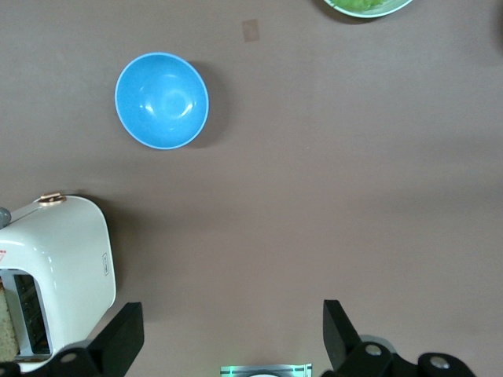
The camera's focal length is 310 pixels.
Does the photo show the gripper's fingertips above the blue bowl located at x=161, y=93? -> Nope.
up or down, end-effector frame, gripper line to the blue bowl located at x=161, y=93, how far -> 7.5 in up.
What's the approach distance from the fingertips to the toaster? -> Approx. 9.6 in.
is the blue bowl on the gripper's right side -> Nope.
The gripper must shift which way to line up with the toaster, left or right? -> Left.
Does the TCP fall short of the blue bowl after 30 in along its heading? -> Nope.
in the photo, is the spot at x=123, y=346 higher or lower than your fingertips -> Lower.
